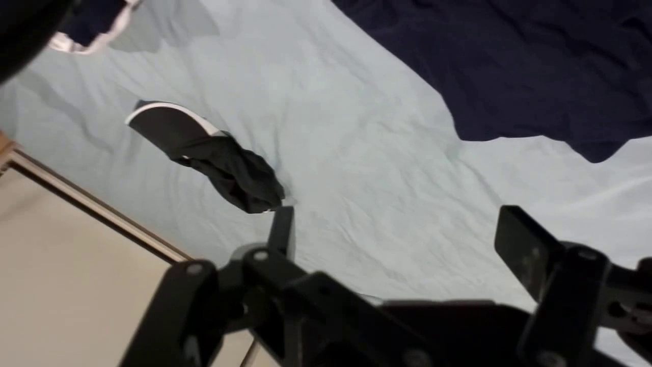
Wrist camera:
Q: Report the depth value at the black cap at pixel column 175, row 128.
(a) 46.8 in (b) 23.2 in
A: (b) 23.2 in
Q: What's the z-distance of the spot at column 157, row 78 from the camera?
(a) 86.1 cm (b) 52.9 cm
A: (b) 52.9 cm
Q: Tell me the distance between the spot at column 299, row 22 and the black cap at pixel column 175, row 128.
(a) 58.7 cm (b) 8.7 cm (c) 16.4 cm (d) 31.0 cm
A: (d) 31.0 cm
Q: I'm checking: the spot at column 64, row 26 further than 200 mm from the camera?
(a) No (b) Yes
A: (b) Yes
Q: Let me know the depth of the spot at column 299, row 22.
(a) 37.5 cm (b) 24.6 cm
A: (a) 37.5 cm
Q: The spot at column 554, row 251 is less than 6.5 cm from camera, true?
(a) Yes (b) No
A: (b) No
